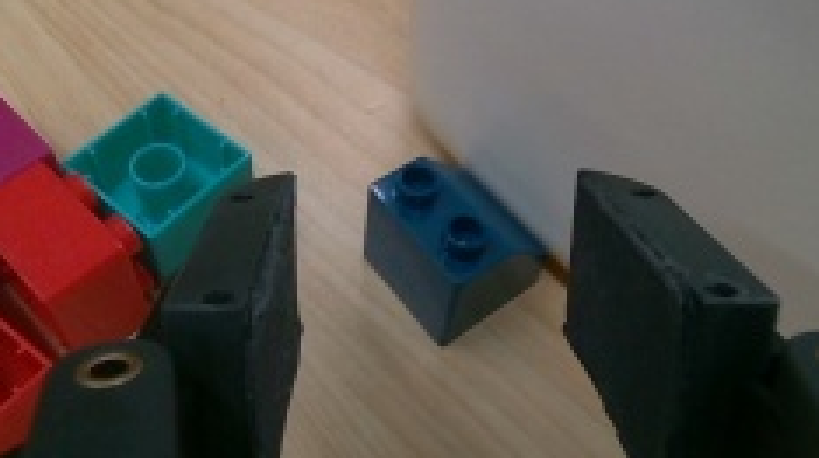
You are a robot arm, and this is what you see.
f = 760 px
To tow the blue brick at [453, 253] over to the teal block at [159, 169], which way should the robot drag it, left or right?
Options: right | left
left
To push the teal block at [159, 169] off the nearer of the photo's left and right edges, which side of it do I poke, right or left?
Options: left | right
right
